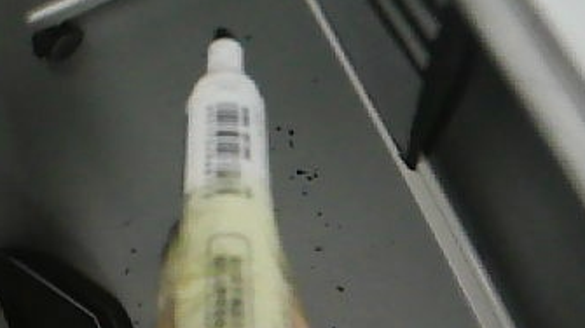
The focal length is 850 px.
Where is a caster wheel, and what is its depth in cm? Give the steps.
Location: (55, 44)
Opposite edges: (33, 50), (82, 35)
Size in the image = √((82 - 33)² + (50 - 35)²) = 51 px
Real size ≈ 6.8 cm
Distance = focal length · real size / size in the image = 850 · 6.8 / 51 = 113.3 cm
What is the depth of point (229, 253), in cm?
11.7
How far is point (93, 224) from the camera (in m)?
1.09
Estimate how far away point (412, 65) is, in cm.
48.0
